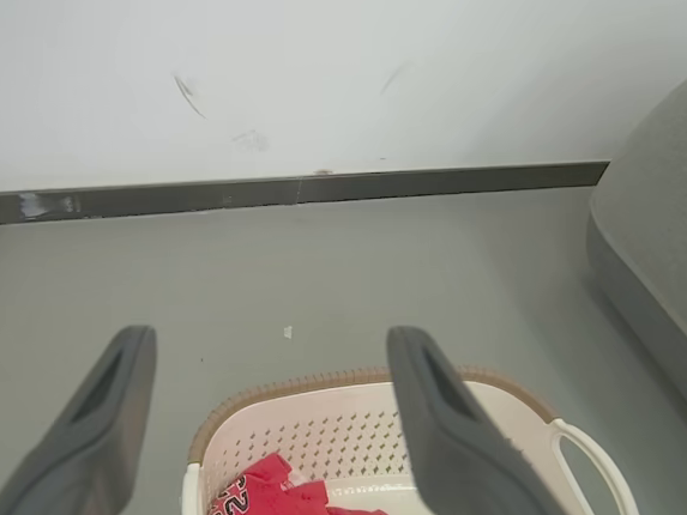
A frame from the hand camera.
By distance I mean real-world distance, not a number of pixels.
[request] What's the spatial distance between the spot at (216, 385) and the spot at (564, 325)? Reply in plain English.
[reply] The distance of the spot at (216, 385) from the spot at (564, 325) is about 43.6 centimeters.
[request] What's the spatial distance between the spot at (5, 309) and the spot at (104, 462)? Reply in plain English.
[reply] The distance of the spot at (5, 309) from the spot at (104, 462) is about 64.2 centimeters.
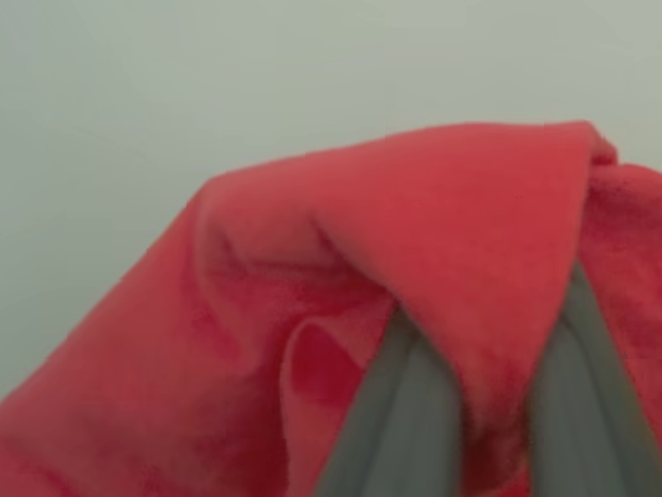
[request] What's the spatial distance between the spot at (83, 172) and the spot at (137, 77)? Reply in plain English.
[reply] The distance of the spot at (83, 172) from the spot at (137, 77) is about 8.4 centimeters.
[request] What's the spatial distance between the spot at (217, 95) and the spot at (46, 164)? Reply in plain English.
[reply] The distance of the spot at (217, 95) from the spot at (46, 164) is about 13.2 centimeters.
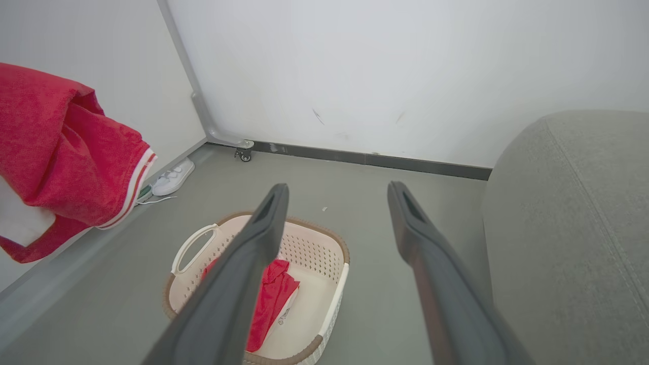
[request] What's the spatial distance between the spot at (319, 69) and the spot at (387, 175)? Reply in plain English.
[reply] The distance of the spot at (319, 69) from the spot at (387, 175) is about 37.6 centimeters.
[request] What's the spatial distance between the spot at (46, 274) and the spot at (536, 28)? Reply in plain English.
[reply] The distance of the spot at (46, 274) from the spot at (536, 28) is about 122.6 centimeters.
